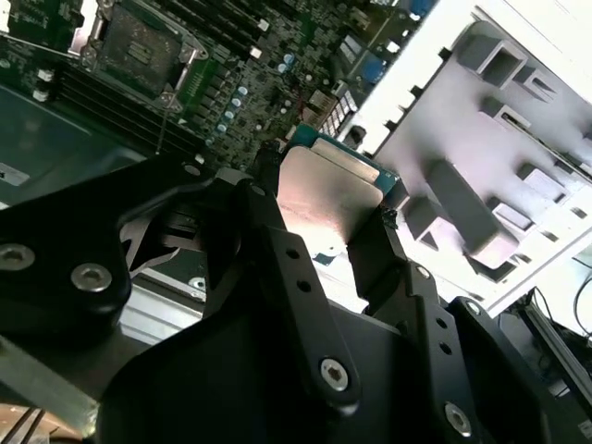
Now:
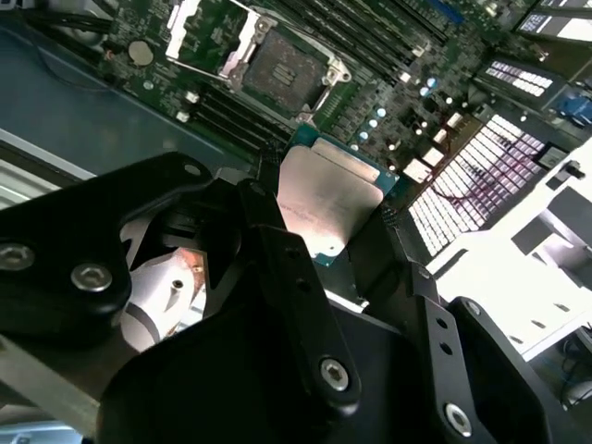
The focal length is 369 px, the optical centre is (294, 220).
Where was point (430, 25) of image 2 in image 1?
[278, 0]
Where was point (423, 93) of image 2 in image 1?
[281, 70]
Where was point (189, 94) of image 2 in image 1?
[40, 72]
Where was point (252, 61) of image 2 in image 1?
[104, 38]
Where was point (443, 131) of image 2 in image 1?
[309, 110]
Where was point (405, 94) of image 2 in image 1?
[267, 72]
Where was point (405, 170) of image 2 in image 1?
hidden
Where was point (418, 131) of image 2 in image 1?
[283, 110]
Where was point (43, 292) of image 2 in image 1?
on the gripper
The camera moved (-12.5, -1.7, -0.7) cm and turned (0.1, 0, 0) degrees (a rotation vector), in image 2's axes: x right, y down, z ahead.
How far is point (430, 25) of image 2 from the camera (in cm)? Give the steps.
Same point in image 1: (278, 0)
Lens distortion: small
Corrected for the turn = (278, 0) rotated by (-0.1, 0, 0) degrees = (278, 1)
Parallax in x = 278 - 430 = -152 px
Pixels from centre = 278 - 294 = -16 px
Depth = (focal length * move right - pixels from centre * move ahead) / parallax = (369 * (-12.5) - (-16) * (-0.7)) / (-152) = (-4612.5 - 11.2) / (-152) = -4623.7 / (-152) = 30.4 cm
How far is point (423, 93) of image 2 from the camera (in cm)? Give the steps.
Same point in image 1: (281, 70)
Lens distortion: small
Corrected for the turn = (281, 70) rotated by (-0.1, 0, 0) degrees = (281, 71)
Parallax in x = 281 - 423 = -142 px
Pixels from centre = 281 - 294 = -13 px
Depth = (focal length * move right - pixels from centre * move ahead) / parallax = (369 * (-12.5) - (-13) * (-0.7)) / (-142) = (-4612.5 - 9.1) / (-142) = -4621.6 / (-142) = 32.5 cm
